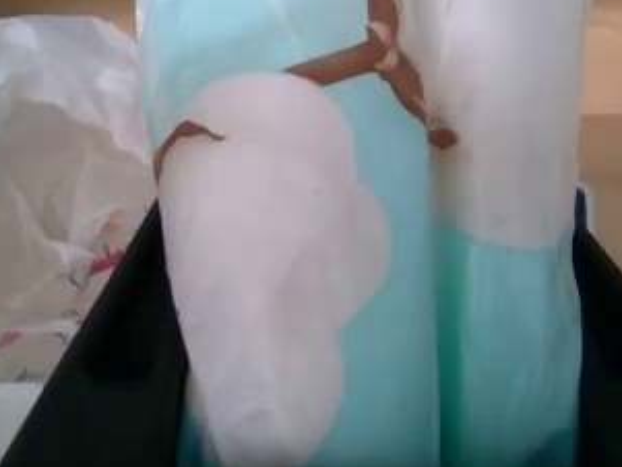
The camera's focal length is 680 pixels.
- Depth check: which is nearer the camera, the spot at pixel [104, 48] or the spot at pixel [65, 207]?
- The spot at pixel [104, 48]
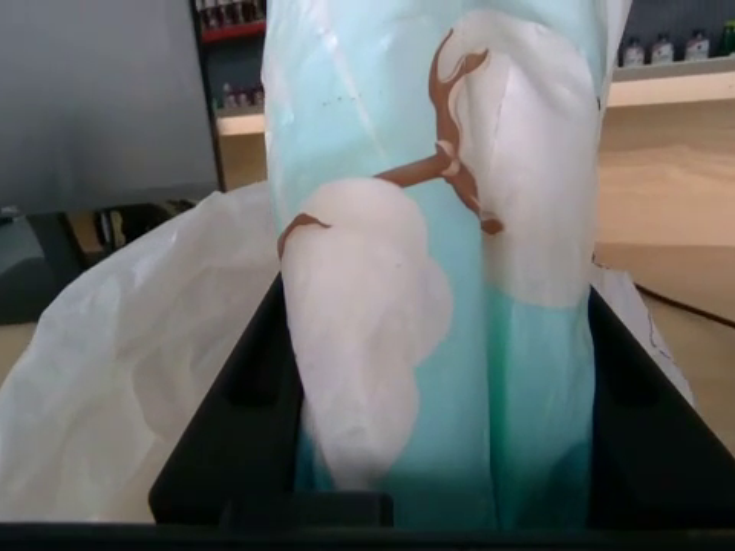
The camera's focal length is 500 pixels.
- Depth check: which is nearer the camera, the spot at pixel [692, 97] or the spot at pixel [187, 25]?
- The spot at pixel [692, 97]
